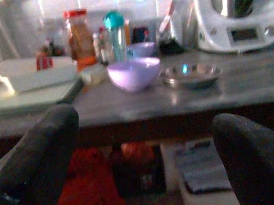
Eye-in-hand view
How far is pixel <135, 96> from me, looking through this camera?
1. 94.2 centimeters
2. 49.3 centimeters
2.
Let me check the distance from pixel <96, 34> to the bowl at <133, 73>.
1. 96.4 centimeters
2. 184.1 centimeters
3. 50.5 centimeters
3.
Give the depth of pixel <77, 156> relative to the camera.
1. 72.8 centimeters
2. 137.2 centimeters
1.
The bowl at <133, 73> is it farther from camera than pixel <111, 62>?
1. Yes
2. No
2.
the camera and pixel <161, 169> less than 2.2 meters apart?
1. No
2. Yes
2.
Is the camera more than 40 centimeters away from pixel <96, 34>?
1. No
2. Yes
2.
